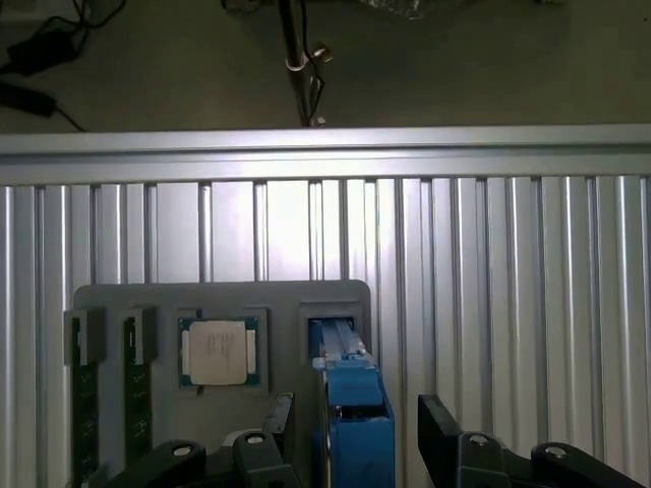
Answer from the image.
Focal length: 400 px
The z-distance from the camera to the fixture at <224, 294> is 27.4 centimetres.
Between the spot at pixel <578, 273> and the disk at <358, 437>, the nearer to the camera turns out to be the disk at <358, 437>.
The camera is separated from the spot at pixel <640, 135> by 28.7 centimetres.
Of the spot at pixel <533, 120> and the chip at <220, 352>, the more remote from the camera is the spot at pixel <533, 120>.
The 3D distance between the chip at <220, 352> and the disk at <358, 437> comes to 15.8 centimetres.
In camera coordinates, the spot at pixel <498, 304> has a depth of 28.4 centimetres.
